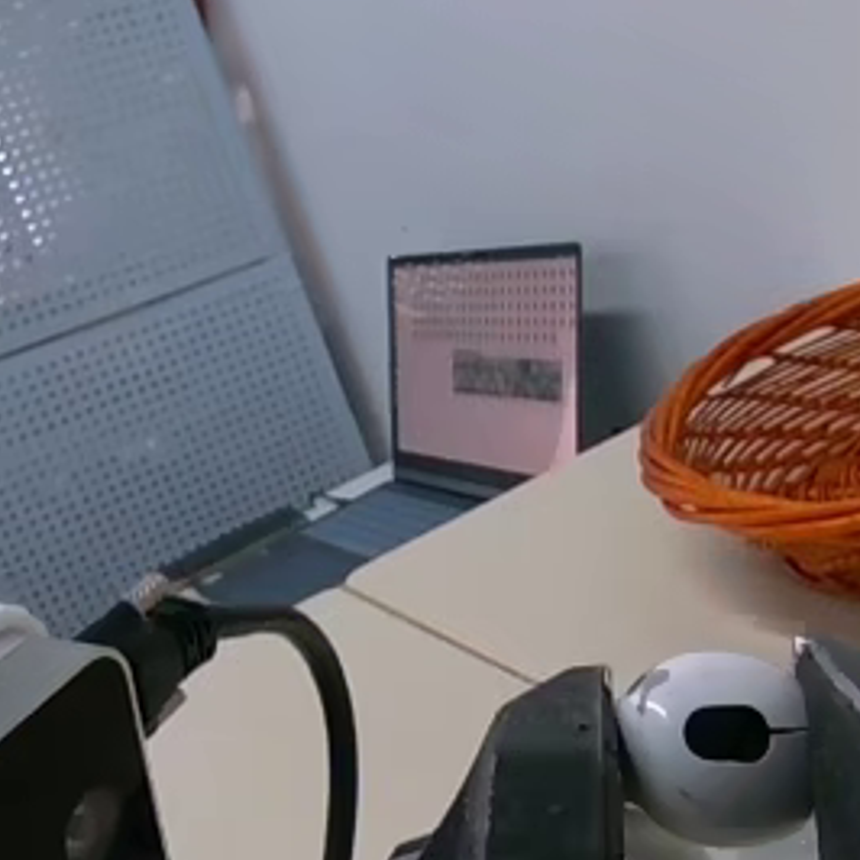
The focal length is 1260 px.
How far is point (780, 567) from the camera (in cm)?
59.6
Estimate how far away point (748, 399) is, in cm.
66.9
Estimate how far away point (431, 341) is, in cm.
117.5
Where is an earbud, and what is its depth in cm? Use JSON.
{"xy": [709, 722], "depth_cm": 9.7}
